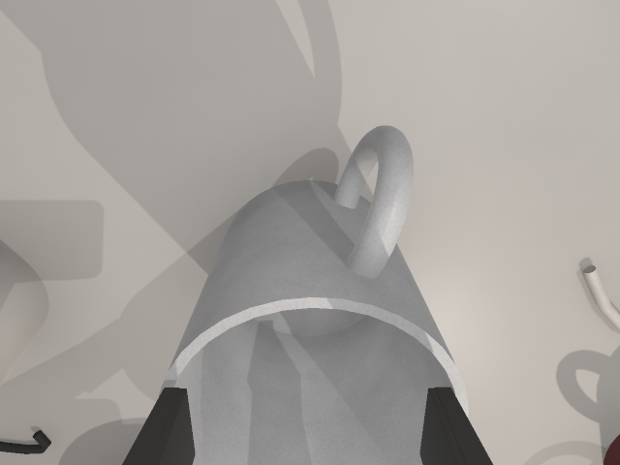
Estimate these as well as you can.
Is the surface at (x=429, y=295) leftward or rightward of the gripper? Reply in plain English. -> The side of the gripper that the surface at (x=429, y=295) is on is the right.
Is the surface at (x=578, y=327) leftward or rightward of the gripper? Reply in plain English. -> The side of the gripper that the surface at (x=578, y=327) is on is the right.
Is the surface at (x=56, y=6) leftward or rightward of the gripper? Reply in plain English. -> The side of the gripper that the surface at (x=56, y=6) is on is the left.
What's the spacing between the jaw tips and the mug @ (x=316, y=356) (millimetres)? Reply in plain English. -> The straight-line distance between the gripper tips and the mug @ (x=316, y=356) is 100 millimetres.
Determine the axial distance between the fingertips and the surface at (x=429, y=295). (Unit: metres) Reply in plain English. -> Moving straight along its axis, the tool tip reaches the level of the surface at (x=429, y=295) after 0.108 metres.
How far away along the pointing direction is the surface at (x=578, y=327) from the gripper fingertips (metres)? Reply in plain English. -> Ignoring sideways offset, the surface at (x=578, y=327) is ahead of the fingertips along the approach axis by 0.110 metres.
